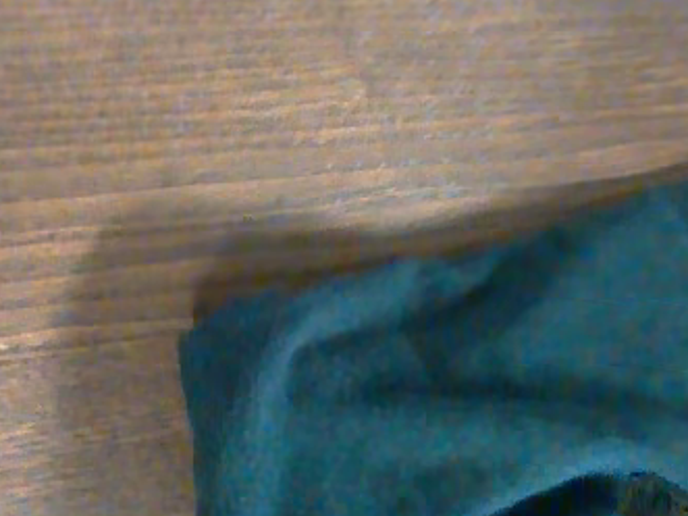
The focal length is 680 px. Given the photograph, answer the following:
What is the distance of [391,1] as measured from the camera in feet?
0.604

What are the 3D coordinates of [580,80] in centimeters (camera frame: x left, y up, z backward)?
(-6.9, 5.2, -20.6)

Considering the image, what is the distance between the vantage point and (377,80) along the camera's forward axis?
0.182m

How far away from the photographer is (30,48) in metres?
0.152

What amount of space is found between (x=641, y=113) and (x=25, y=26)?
6.90 inches

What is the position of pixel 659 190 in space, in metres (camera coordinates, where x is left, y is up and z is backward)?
(-0.094, 0.020, -0.208)

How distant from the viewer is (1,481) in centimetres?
14.8

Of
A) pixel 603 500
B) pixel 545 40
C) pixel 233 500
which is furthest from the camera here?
pixel 545 40

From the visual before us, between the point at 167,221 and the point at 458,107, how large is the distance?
0.086 meters

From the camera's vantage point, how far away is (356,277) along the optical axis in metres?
0.167

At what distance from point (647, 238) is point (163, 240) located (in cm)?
13.3

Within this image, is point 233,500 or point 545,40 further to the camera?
point 545,40

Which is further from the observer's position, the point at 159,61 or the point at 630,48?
the point at 630,48

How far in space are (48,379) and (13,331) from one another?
1.4cm

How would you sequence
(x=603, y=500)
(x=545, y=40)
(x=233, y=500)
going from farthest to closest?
(x=545, y=40), (x=603, y=500), (x=233, y=500)

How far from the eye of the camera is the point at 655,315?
18.8cm

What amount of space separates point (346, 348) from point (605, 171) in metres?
0.104

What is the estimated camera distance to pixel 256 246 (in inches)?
6.71

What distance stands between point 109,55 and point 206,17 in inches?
1.02

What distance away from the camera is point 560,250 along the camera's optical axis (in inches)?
7.47

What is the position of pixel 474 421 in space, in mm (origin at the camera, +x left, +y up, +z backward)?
(-29, -37, -155)

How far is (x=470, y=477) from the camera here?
14.9cm

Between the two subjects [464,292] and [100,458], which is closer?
[100,458]
